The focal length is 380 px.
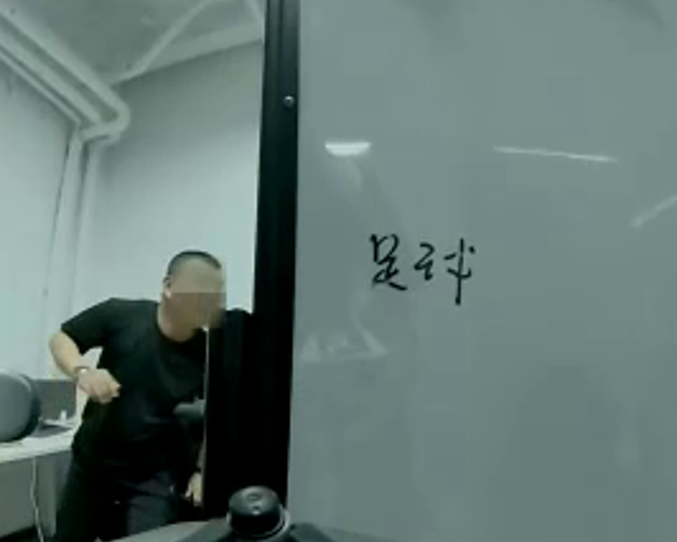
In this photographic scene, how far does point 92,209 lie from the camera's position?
7.809ft

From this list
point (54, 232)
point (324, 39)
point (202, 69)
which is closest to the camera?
point (324, 39)

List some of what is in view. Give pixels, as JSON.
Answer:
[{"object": "glass whiteboard", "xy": [645, 291]}]

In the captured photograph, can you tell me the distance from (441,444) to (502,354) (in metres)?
0.048

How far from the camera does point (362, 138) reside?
0.646 feet

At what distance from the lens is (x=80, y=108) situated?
84.75 inches

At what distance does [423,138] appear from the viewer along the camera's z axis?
195mm

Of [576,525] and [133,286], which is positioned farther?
[133,286]

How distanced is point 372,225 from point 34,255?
257.5 cm

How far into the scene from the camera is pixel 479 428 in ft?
0.531

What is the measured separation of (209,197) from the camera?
2.340 m

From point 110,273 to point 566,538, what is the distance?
104.19 inches

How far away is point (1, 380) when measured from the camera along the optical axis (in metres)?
0.086

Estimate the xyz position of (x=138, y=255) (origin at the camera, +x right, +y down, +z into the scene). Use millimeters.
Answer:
(-1267, -134, 2273)

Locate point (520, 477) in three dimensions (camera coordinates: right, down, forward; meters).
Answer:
(0.086, 0.089, 0.156)

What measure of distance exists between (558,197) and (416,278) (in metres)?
0.084

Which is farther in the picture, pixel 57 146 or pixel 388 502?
pixel 57 146

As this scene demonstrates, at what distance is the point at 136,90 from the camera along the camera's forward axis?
2.664 m
